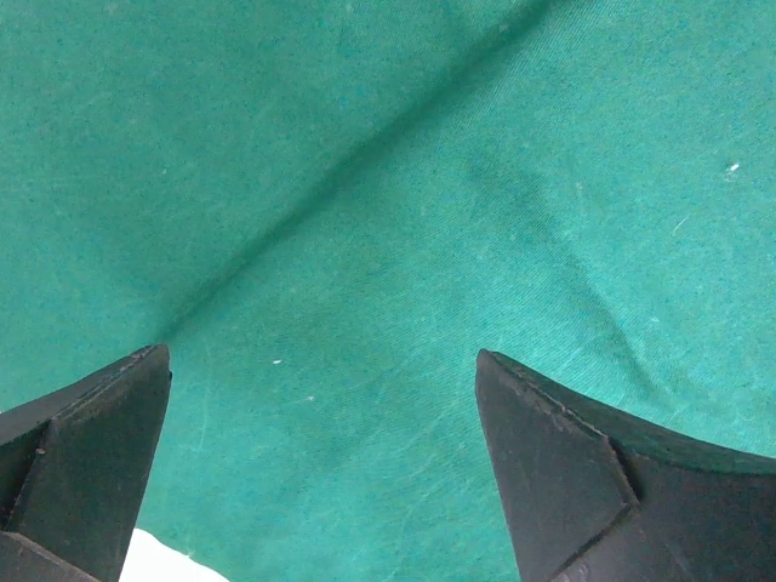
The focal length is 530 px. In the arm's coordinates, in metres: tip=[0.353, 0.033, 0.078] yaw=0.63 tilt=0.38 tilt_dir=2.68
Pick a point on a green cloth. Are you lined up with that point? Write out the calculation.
Green cloth: pixel (342, 190)
Going straight down, the gripper lands at: (352, 262)
Gap right in the picture ~ -0.004 m
Gap up in the picture ~ 0.029 m
Picture right, in the arm's axes = (cos(yaw), sin(yaw)) = (cos(0.63), sin(0.63)) = (0.808, 0.589)
Picture up, in the arm's axes = (-sin(yaw), cos(yaw)) = (-0.589, 0.808)
Move = gap right * picture right + gap up * picture up = -0.004 * (0.808, 0.589) + 0.029 * (-0.589, 0.808) = (-0.020, 0.021) m
Goal = tip + move = (0.353, 0.033) + (-0.020, 0.021) = (0.333, 0.054) m
Length of the move = sqrt((-0.020)**2 + 0.021**2) = 0.029 m
Lined up (within 0.02 m)? 0.029 >= 0.02, so no
